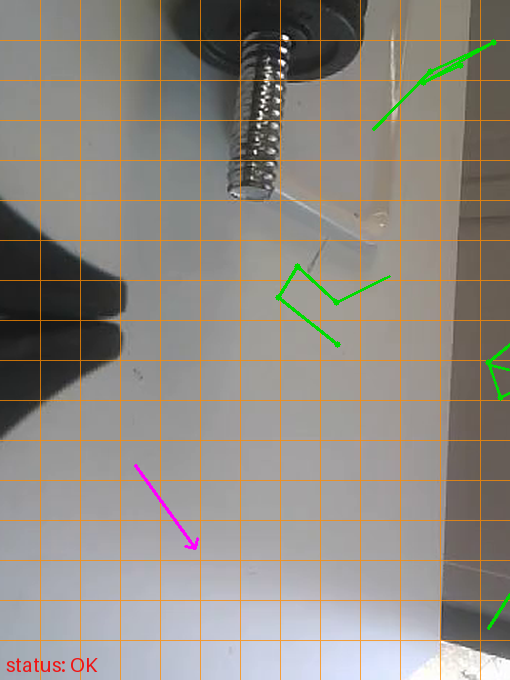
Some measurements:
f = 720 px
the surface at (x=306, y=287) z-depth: 20.1 inches
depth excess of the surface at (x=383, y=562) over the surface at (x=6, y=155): 12.2 inches
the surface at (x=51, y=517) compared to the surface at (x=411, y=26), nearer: the surface at (x=51, y=517)
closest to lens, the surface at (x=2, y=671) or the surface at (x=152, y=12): the surface at (x=2, y=671)
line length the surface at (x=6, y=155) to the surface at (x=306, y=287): 9.9 inches
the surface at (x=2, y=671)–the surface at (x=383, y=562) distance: 14.8 inches
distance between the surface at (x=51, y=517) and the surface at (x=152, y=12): 10.3 inches
